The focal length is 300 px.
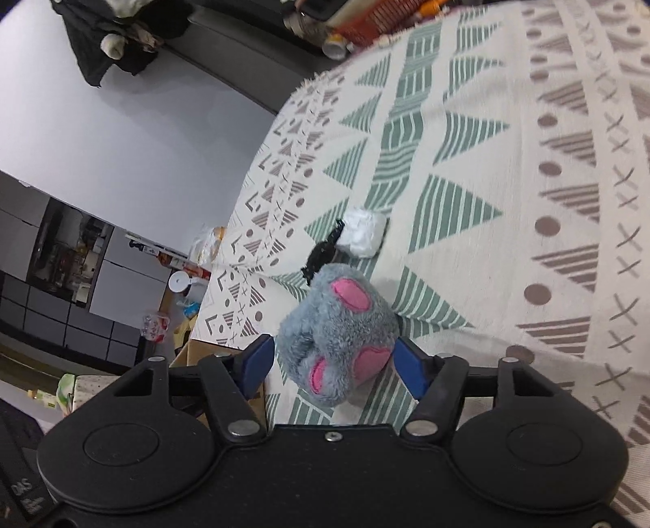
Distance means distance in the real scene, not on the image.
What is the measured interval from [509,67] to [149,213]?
4.659 feet

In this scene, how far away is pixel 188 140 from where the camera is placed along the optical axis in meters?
1.254

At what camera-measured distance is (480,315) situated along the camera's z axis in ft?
0.558

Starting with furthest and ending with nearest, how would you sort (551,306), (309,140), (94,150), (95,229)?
(95,229), (94,150), (309,140), (551,306)

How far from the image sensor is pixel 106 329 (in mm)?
2326

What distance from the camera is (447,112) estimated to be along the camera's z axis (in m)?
0.248

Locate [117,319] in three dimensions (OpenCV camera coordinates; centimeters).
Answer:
(-181.4, 43.8, 205.2)

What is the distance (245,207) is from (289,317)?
0.395 meters

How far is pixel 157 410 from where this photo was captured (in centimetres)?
5.5

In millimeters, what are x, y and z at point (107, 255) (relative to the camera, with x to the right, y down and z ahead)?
(-1826, -94, 1947)

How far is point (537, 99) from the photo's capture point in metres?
0.175

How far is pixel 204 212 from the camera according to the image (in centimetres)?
136.5

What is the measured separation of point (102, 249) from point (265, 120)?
1696 millimetres

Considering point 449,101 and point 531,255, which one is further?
point 449,101

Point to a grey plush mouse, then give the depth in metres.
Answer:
[337,333], 0.178 metres

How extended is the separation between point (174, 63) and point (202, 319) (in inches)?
54.06

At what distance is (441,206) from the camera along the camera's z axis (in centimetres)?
21.7

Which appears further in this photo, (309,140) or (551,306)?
(309,140)
